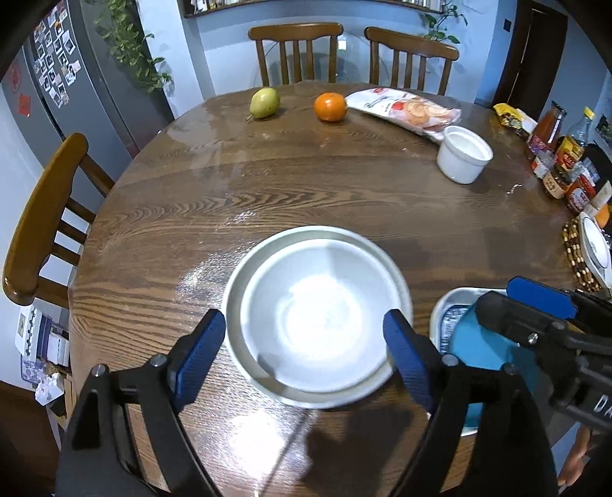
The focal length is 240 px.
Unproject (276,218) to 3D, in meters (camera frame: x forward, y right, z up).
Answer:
(0.278, -0.037, 0.038)

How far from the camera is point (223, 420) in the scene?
0.167 m

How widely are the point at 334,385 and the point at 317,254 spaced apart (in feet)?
0.343

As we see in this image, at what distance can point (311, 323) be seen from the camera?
182 mm

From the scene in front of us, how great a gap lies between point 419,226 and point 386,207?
0.047 meters

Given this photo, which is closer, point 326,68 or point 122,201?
point 122,201

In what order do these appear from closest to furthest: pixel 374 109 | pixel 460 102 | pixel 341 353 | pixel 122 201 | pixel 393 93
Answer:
pixel 341 353 → pixel 122 201 → pixel 374 109 → pixel 393 93 → pixel 460 102

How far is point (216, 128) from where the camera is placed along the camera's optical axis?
0.403m

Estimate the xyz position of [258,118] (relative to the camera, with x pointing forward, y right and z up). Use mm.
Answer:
(405, -96, 260)

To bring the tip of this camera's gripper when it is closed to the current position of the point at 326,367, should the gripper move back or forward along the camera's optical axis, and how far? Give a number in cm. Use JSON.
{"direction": "forward", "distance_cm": 2.3}

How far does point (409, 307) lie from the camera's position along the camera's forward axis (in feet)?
0.524

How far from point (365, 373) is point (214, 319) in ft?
0.333

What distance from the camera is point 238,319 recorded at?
16.6cm

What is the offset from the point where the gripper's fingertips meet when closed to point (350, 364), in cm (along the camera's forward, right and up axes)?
(2.0, 3.1, -4.7)

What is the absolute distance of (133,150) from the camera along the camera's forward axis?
2.815 feet

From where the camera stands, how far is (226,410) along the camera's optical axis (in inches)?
6.77

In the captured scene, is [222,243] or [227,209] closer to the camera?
[222,243]

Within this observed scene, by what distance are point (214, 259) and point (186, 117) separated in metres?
0.435

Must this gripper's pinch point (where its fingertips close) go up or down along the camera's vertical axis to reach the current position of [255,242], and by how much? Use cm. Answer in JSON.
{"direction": "up", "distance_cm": 4.4}

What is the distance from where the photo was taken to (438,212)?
274 millimetres

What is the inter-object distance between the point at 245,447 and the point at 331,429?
8.2 cm

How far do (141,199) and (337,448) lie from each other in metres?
0.434

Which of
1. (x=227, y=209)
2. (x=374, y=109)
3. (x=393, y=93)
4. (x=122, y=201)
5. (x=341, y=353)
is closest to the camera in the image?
(x=341, y=353)

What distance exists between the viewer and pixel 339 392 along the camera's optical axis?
135mm

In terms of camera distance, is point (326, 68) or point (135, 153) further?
point (326, 68)

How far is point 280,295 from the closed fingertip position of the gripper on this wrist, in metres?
0.066

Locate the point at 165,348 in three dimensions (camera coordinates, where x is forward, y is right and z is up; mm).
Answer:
(202, -151, -105)
